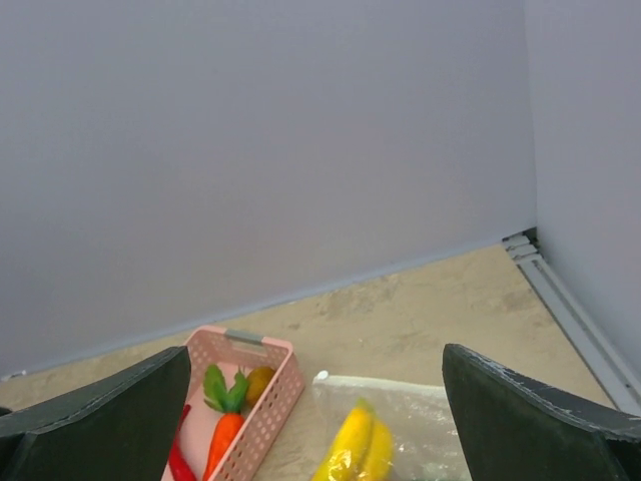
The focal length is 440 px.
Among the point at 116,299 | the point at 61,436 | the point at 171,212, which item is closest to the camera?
the point at 61,436

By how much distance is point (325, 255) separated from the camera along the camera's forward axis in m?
0.827

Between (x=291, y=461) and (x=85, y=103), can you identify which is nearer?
(x=291, y=461)

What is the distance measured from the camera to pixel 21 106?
0.664m

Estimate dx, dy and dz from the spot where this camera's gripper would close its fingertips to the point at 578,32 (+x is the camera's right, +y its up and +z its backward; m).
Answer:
(0.298, 0.275, -0.350)

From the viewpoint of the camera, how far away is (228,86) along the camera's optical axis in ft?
2.159

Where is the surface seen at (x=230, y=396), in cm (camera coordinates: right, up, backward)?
(-13.6, -23.5, -65.2)

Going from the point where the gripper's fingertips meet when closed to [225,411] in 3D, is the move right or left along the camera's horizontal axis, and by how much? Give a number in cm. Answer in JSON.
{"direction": "left", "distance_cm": 13.9}

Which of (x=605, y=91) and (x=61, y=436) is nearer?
(x=61, y=436)

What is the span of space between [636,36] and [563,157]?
240 millimetres

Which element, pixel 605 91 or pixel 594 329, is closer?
pixel 605 91

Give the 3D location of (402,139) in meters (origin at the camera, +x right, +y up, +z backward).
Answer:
(0.133, 0.164, -0.712)

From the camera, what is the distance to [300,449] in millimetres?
592

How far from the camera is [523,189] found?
76.7 cm

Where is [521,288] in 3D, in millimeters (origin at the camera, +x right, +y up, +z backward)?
(323, -77, -697)

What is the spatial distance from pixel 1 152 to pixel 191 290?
39.3 centimetres

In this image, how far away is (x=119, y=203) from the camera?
0.758 m

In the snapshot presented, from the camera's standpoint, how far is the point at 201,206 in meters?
0.766

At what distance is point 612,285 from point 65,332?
3.289 ft

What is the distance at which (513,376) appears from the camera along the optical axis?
10.9cm

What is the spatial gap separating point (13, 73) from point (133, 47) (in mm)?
189

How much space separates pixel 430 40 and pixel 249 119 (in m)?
0.293

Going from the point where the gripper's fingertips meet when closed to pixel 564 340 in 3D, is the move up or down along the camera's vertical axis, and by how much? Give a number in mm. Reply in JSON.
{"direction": "down", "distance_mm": 100}

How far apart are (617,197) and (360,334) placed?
0.415 metres

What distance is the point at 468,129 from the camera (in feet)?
2.316

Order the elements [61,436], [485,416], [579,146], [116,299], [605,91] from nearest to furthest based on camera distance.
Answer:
[61,436]
[485,416]
[605,91]
[579,146]
[116,299]

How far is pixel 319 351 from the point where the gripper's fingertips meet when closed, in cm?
60.0
